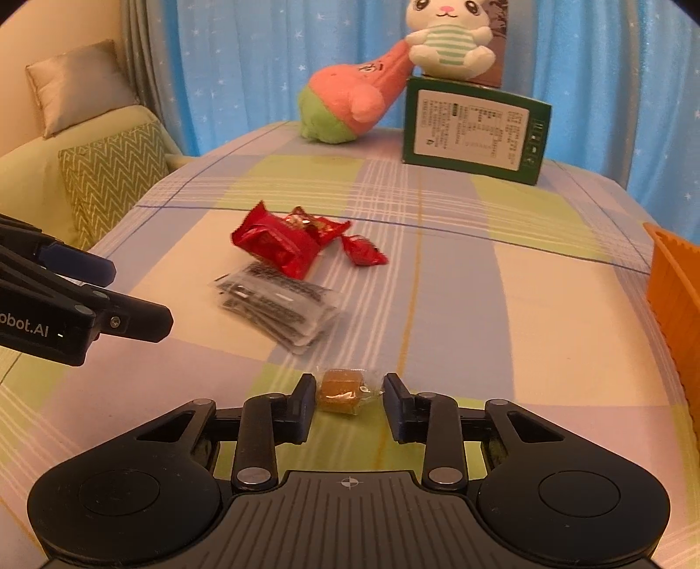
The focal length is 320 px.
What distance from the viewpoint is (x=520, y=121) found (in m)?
0.353

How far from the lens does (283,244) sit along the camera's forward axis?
225 millimetres

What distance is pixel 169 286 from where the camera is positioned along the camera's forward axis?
0.785 ft

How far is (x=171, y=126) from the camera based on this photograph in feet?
3.598

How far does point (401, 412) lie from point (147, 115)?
1.437 metres

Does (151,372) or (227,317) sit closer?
(151,372)

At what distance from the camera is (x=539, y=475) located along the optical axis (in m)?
0.052

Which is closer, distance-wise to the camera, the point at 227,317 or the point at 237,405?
the point at 237,405

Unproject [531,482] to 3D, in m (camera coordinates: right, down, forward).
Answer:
(0.036, 0.035, 0.050)

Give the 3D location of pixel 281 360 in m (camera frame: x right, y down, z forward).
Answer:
(-0.041, 0.034, 0.192)

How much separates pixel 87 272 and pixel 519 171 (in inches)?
19.92

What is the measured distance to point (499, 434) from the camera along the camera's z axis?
7.0cm

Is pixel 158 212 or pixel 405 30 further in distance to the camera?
pixel 405 30

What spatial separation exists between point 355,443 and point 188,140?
1435 millimetres

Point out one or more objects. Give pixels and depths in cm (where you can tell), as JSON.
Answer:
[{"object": "zigzag cushion", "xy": [110, 171], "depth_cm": 80.6}, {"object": "pale green sofa", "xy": [26, 184]}, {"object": "small amber clear-wrapped candy", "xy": [344, 391]}]

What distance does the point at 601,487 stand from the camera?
0.043 meters

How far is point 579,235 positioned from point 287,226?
325 mm

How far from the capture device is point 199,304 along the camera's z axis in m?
0.225
